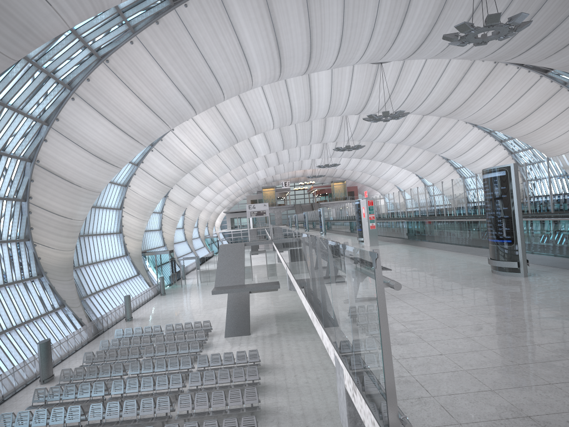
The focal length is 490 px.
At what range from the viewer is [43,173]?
27.6 metres

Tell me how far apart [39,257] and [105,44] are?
13.2 m

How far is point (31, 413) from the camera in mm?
15964

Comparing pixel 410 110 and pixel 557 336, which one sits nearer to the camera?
pixel 557 336

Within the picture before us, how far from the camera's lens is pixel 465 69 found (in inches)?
1751

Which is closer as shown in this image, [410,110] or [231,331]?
[231,331]

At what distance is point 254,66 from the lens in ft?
98.8

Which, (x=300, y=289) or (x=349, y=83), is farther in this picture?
(x=349, y=83)

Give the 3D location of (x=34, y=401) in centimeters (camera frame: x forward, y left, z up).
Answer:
(1797, 911, -686)

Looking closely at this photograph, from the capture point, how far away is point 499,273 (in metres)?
8.57

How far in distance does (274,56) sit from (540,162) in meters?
20.9

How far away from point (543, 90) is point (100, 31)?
131ft

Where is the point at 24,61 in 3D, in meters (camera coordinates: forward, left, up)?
(20.70, 10.91, 6.38)

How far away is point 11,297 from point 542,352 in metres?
27.4

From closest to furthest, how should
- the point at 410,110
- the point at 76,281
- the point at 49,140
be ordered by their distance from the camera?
the point at 49,140 → the point at 76,281 → the point at 410,110

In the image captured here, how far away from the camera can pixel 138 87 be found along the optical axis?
89.4 ft

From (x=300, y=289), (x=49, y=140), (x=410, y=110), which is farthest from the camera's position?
(x=410, y=110)

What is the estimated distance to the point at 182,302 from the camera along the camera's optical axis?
42525mm

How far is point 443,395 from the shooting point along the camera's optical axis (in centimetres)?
335

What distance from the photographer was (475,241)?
1241 centimetres

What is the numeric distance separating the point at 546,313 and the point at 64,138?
2683 centimetres

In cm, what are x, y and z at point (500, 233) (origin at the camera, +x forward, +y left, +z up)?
(845, -370, -34)

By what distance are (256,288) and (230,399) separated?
10.1 meters
